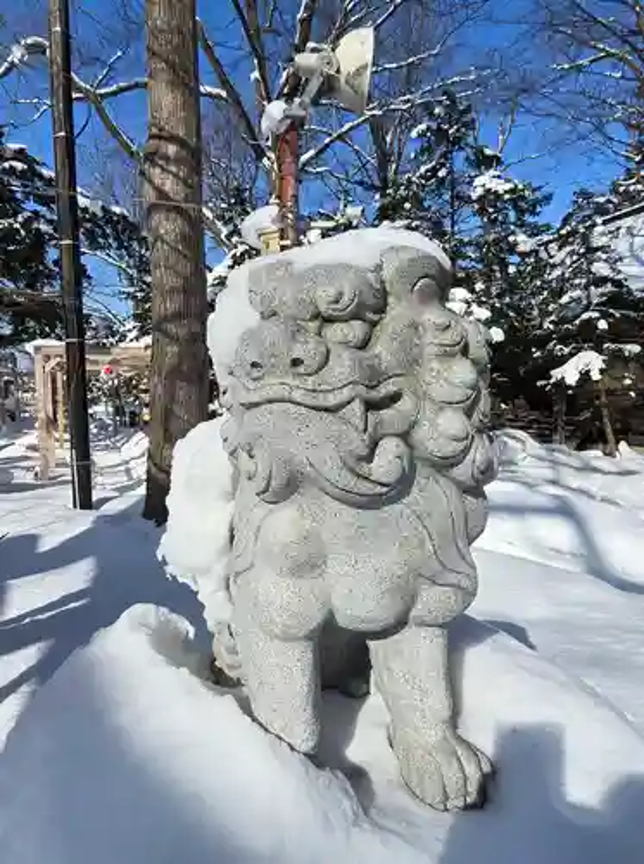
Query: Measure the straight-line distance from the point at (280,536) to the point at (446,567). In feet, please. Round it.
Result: Around 1 ft.
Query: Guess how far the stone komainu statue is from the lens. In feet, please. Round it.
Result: The stone komainu statue sits about 5 ft away.
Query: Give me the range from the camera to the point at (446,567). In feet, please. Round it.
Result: 5 ft from the camera.
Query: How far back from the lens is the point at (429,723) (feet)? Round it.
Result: Somewhere near 5 ft.
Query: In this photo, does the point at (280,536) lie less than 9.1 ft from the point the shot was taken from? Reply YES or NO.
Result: YES.
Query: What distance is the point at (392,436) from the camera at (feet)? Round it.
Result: Close to 5 ft.
